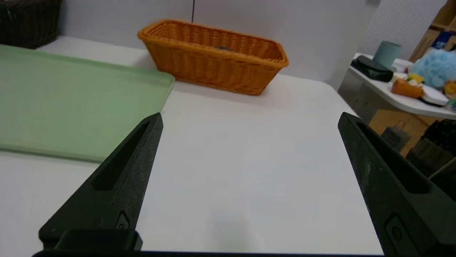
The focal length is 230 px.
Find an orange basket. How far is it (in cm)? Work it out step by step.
Location: (213, 67)
Edges: (141, 41), (279, 71)
Apparent size = sqrt((279 - 141)^2 + (71 - 41)^2) = 141 px
Real size ≈ 25.8 cm
Distance from the camera = focal length * real size / apparent size = 230 * 25.8 / 141 = 42.1 cm
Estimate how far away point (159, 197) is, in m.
0.240
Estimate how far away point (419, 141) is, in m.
1.302
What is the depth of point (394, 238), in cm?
7.5
